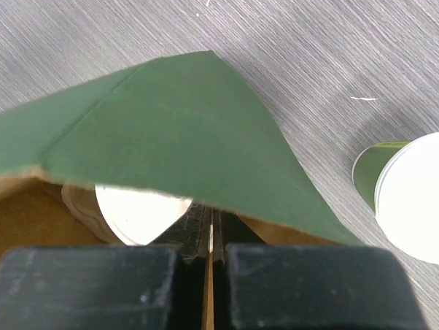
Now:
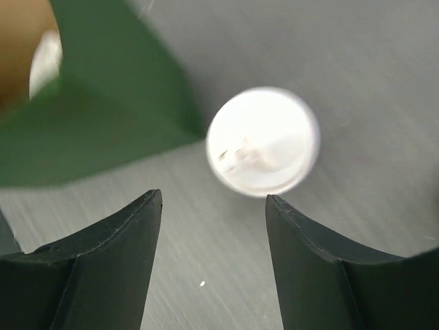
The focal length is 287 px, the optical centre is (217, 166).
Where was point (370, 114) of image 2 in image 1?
out of view
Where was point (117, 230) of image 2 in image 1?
on the gripper
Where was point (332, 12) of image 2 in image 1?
out of view
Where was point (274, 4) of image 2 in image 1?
out of view
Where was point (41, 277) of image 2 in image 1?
on the gripper
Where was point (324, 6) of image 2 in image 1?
out of view
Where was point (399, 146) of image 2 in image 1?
out of view
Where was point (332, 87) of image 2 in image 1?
out of view
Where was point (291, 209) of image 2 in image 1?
on the gripper
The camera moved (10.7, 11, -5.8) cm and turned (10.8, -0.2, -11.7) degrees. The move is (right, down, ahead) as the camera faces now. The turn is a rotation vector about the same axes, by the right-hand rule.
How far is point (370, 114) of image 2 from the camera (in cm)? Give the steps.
Same point in image 1: out of view, so can't triangulate
Depth ≈ 32.4 cm
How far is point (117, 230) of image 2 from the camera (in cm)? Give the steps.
Same point in image 1: it moves with the camera, so can't triangulate
Depth ≈ 9.3 cm
